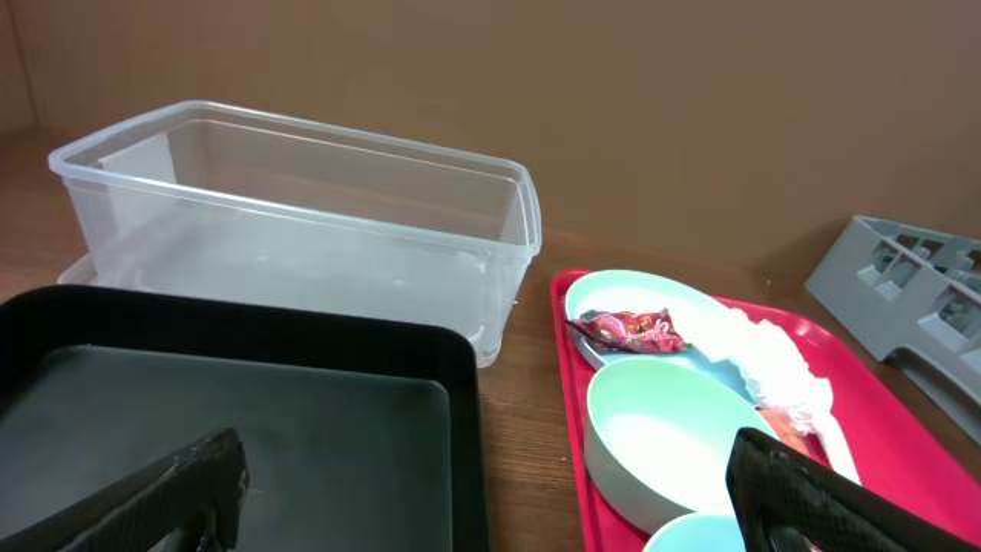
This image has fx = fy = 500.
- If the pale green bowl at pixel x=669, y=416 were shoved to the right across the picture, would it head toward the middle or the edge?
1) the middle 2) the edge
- 2)
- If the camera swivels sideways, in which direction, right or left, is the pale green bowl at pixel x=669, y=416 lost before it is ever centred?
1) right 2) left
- 2)
